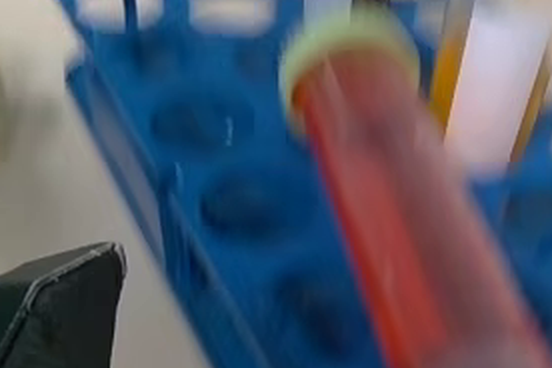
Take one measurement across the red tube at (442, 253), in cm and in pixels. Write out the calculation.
Real span ≈ 2.7 cm
Edge pixels: (359, 284), (490, 236)
Span in the image = √((490 - 359)² + (284 - 236)²) = 140 px
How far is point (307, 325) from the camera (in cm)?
16.3
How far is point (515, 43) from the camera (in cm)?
16.9
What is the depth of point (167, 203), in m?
0.193
